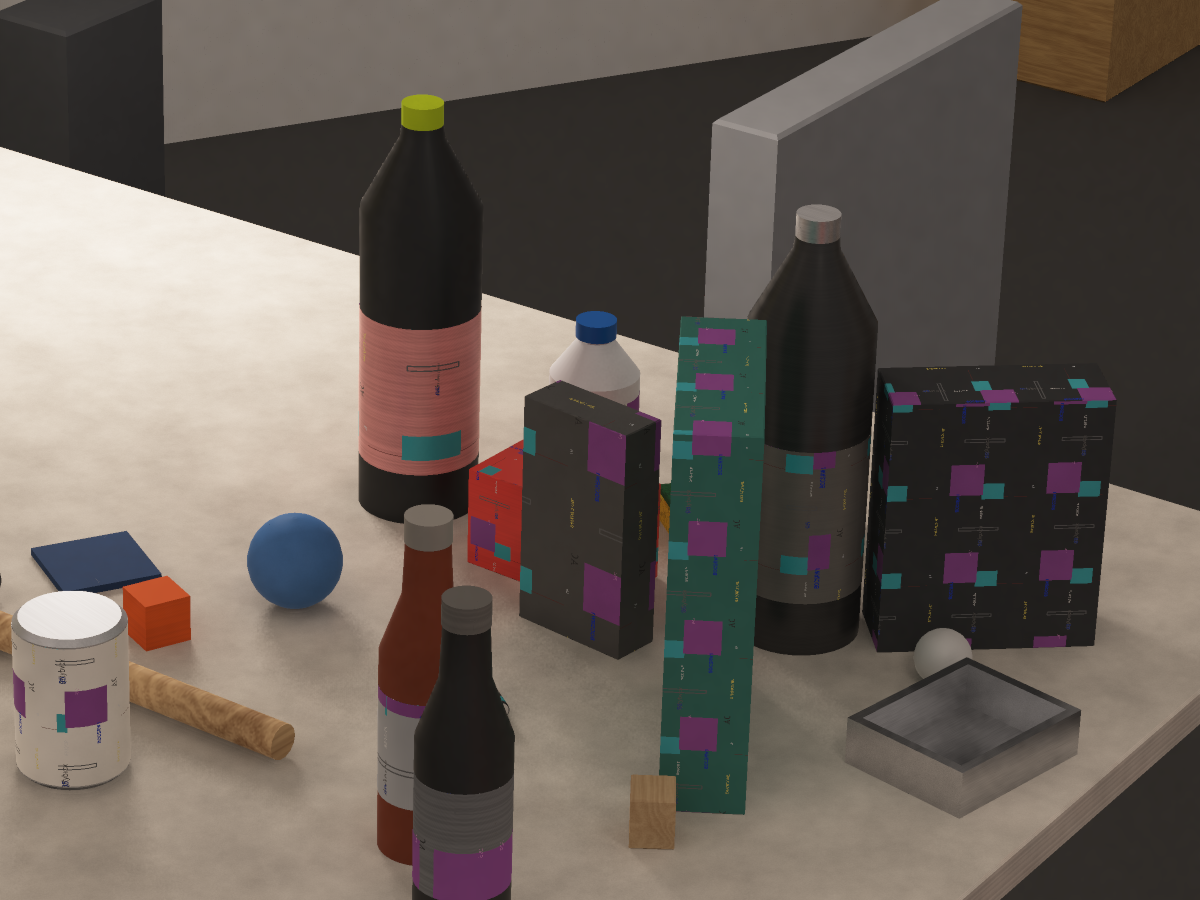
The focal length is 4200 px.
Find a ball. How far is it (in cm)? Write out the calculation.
Position in the image: (940, 651)
Edge pixels: (914, 659), (964, 639)
Span in pixels = sqrt((964 - 914)^2 + (659 - 639)^2) = 54 px
Actual span: about 3.6 cm
Depth = focal length * actual span / span in pixels = 4200 * 3.6 / 54 = 280.0 cm
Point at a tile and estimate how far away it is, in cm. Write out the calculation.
Position in the image: (95, 563)
Edge pixels: (45, 573), (146, 555)
Span in pixels = sqrt((146 - 45)^2 + (573 - 555)^2) = 103 px
Actual span: about 7.4 cm
Depth = focal length * actual span / span in pixels = 4200 * 7.4 / 103 = 301.7 cm
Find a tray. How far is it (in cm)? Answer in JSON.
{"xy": [962, 737], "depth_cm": 279.0}
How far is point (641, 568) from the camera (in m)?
2.865
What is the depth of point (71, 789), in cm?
269.9
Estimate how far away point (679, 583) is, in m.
2.626
